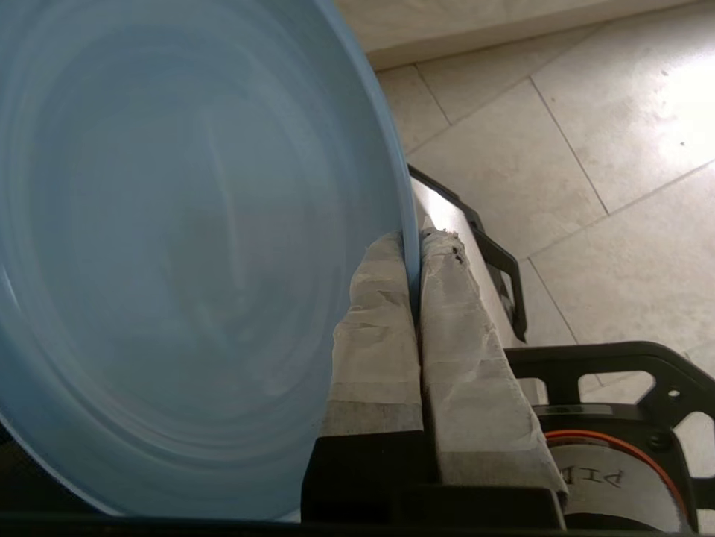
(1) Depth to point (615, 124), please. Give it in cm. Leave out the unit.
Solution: 92.5
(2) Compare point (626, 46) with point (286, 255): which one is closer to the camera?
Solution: point (286, 255)
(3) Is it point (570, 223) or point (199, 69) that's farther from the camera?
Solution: point (570, 223)
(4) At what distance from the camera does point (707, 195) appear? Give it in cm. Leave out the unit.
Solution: 89.6
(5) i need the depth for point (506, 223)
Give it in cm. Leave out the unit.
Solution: 102.7
